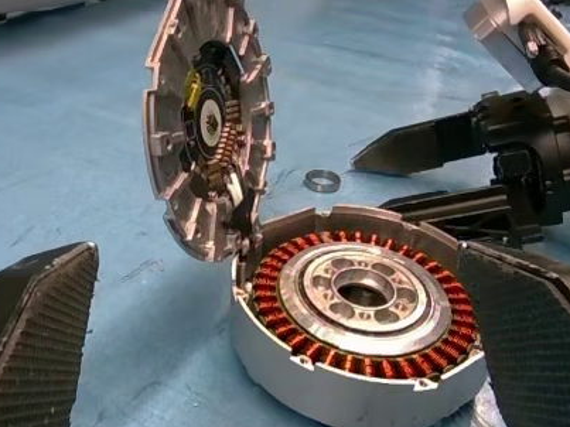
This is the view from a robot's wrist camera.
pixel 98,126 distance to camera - 36 centimetres
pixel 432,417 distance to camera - 17 centimetres
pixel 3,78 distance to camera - 42 centimetres
